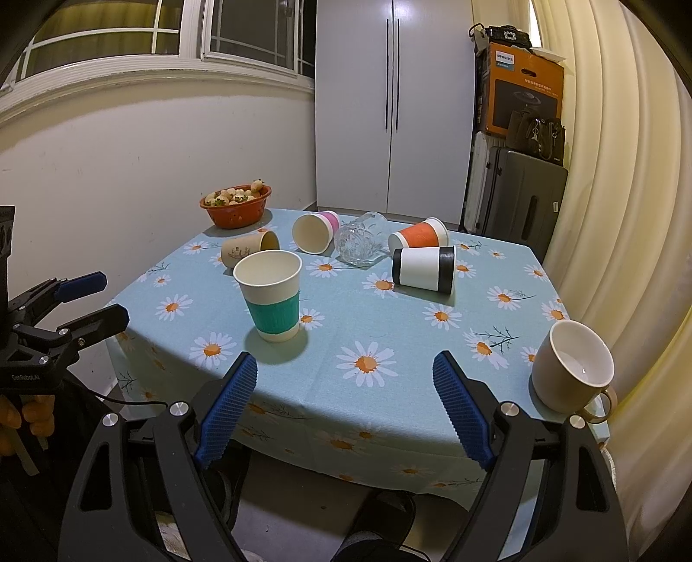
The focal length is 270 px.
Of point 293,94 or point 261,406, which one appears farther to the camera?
point 293,94

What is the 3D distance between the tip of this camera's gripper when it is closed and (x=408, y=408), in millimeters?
146

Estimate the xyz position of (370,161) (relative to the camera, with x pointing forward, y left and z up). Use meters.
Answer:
(1.572, -0.177, 0.809)

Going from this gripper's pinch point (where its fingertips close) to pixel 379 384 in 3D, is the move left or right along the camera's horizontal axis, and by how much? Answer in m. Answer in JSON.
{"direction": "right", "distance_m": 0.037}

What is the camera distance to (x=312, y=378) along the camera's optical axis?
10.48 inches

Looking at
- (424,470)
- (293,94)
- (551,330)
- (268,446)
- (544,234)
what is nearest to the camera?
(551,330)

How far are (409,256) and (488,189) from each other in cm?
110.0

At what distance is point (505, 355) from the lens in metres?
0.280

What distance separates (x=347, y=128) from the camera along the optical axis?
4.856 feet

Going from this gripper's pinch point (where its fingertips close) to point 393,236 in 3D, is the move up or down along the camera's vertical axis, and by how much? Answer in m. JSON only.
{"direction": "up", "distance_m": 0.125}

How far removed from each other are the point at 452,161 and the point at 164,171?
1.511m

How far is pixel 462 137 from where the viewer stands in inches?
51.15

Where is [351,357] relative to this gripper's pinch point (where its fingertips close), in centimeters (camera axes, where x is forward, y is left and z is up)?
(16.1, -0.9, -4.1)

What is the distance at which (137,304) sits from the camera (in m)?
0.354

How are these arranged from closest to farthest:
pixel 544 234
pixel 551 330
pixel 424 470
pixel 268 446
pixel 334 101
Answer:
pixel 551 330, pixel 424 470, pixel 268 446, pixel 544 234, pixel 334 101

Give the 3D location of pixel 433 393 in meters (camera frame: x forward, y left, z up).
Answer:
(0.247, -0.093, -0.108)

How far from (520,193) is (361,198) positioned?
1.050m

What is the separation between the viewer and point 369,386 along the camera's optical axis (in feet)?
0.844

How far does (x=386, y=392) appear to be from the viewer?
0.251 meters

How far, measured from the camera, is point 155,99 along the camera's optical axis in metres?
0.498

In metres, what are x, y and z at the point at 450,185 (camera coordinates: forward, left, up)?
(1.496, -0.685, 0.648)

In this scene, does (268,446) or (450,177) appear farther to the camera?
(450,177)

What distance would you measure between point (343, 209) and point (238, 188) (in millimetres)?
1230

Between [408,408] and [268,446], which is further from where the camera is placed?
[268,446]

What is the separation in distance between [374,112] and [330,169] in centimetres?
49.5

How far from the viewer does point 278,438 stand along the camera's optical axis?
31.7cm

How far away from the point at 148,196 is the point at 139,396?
0.585 m
